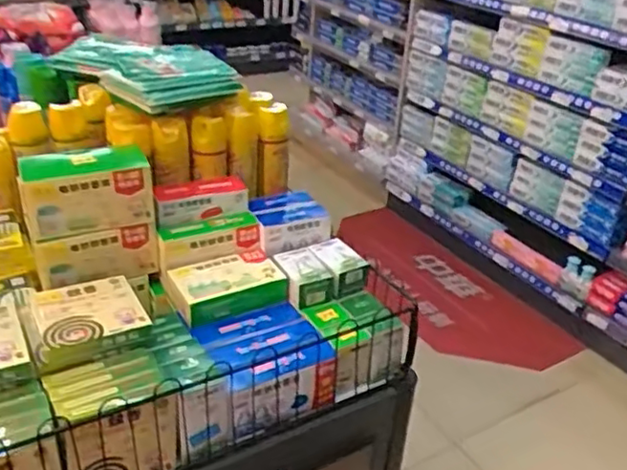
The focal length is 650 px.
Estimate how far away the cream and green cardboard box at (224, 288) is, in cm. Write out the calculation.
Edge pixels: (170, 302), (283, 272)
Real span ~ 19.6 cm
Span in pixels = sqrt((283 - 170)**2 + (302 - 272)**2) = 117 px
Depth = focal length * real span / span in pixels = 650 * 19.6 / 117 = 108.9 cm
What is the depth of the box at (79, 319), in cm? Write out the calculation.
Edge pixels: (27, 337), (140, 302)
Real span ~ 17.4 cm
Span in pixels = sqrt((140 - 27)**2 + (337 - 302)**2) = 118 px
Depth = focal length * real span / span in pixels = 650 * 17.4 / 118 = 95.8 cm
